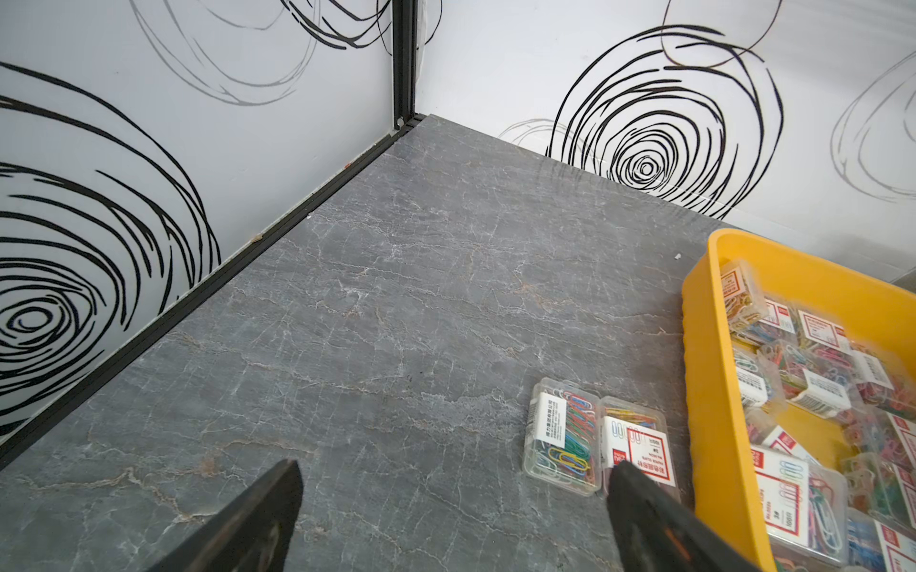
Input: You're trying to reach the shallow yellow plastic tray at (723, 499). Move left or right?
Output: right
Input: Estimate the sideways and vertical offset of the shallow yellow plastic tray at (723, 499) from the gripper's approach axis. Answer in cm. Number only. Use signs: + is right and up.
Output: (17.0, -11.4)
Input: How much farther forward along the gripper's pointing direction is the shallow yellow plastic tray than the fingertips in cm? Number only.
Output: 6.2
